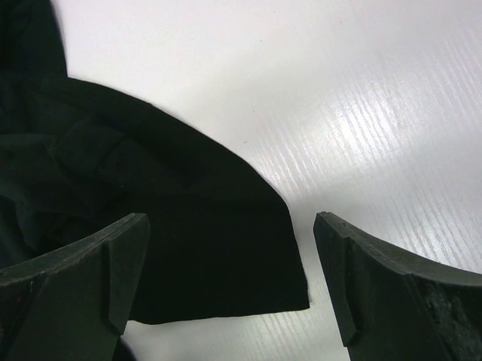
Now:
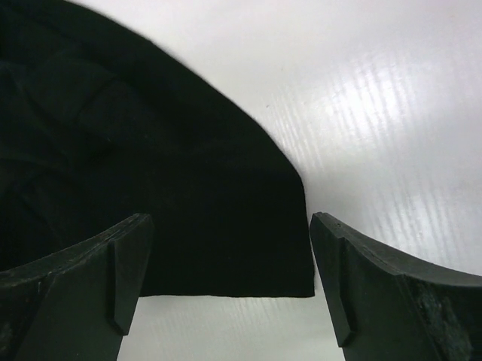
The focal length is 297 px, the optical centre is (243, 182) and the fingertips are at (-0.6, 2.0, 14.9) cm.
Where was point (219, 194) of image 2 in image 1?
[217, 225]
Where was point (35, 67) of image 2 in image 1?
[61, 135]
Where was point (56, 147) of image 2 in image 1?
[77, 198]
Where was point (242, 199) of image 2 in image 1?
[237, 228]
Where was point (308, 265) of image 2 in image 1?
[301, 282]
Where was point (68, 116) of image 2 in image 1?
[89, 171]
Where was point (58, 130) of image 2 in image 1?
[78, 184]
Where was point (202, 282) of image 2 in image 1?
[209, 305]
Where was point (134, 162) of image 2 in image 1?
[143, 204]
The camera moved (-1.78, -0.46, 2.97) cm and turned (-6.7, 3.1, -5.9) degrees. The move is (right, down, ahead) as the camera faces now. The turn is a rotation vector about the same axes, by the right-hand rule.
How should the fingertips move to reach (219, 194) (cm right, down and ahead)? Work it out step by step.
In image 1: (217, 225)
Lens distortion: small
Without the rotation = (217, 225) rotated by (6.7, -3.1, 5.9) degrees = (199, 186)
Shift in x = 199 - 219 = -20 px
Pixels from centre = 199 - 243 = -44 px
Depth = (focal length * move right - pixels from centre * move ahead) / shift = (297 * (-1.78) - (-44) * 2.97) / (-20) = (-528.66 - (-130.68)) / (-20) = -397.98 / (-20) = 19.9 cm
Right of the camera = (x - centre x) * depth / focal length = (219 - 243) * 19.9 / 297 = -1.6 cm
Down from the camera = (y - centre y) * depth / focal length = (194 - 182) * 19.9 / 297 = 0.8 cm
Offset = (right, down, depth) - fingertips = (-1.6, 0.8, 19.9) - (-0.6, 2.0, 14.9) = (-1.0, -1.2, 5.0) cm
Is that point where the fingertips would close? no
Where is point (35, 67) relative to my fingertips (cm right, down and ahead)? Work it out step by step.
In image 1: (61, 135)
Lens distortion: small
Without the rotation = (61, 135) rotated by (6.7, -3.1, 5.9) degrees = (40, 75)
Shift in y = 75 - 67 = 8 px, too small to triangulate
Depth: about 21.1 cm
Right of the camera: about -15.0 cm
Down from the camera: about -8.3 cm
Offset = (right, down, depth) - fingertips = (-15.0, -8.3, 21.1) - (-0.6, 2.0, 14.9) = (-14.4, -10.3, 6.2) cm
Is that point where the fingertips would close? no
